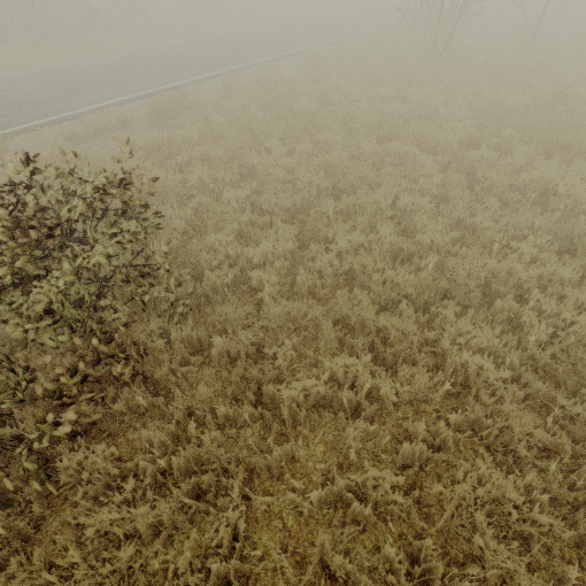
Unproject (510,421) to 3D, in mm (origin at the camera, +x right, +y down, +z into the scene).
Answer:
(1985, 1171, 3237)

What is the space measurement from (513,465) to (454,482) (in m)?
0.54

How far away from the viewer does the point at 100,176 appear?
3592mm

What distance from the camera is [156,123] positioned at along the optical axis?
36.0 feet

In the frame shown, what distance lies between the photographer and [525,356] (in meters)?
4.14

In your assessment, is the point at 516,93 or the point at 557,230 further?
the point at 516,93

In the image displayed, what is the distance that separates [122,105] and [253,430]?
1270 centimetres

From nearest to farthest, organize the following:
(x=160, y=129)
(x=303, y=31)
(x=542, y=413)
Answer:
(x=542, y=413) → (x=160, y=129) → (x=303, y=31)

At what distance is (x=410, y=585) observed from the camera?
101 inches

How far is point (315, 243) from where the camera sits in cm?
590

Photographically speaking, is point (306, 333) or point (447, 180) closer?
point (306, 333)

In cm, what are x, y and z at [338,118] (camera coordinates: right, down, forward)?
(127, -478, 1039)

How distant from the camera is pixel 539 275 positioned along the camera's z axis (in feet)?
17.0

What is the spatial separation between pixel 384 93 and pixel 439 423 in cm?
1160

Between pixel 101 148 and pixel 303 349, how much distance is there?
27.9 feet

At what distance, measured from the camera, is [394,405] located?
401 centimetres

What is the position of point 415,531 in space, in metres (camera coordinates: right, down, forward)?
(1.07, 2.08, 3.07)

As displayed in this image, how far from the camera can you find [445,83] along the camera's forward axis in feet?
42.8

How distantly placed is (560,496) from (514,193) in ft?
18.6

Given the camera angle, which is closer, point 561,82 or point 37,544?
point 37,544

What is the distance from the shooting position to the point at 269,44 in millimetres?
19297

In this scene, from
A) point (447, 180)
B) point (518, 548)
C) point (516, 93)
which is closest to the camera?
point (518, 548)

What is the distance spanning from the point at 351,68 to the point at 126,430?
15283 millimetres
